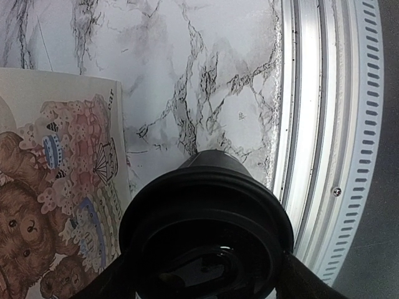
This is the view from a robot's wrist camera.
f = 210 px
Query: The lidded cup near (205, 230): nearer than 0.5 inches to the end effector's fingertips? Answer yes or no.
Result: no
